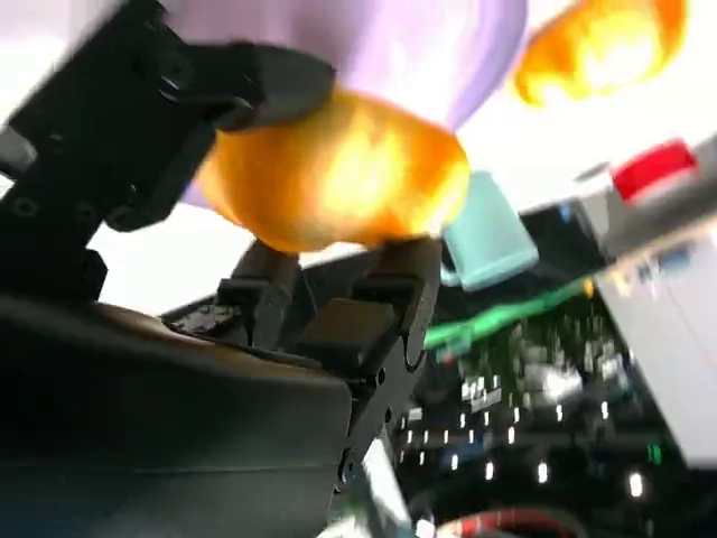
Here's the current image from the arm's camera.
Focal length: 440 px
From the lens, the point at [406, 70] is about 0.22 metres away.
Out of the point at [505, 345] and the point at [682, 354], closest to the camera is the point at [682, 354].
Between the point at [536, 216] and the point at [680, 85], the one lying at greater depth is the point at [536, 216].
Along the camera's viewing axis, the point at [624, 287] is 1.99 metres out.
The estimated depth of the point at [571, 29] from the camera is 0.24 metres.
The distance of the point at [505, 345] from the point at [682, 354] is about 1.97 metres.
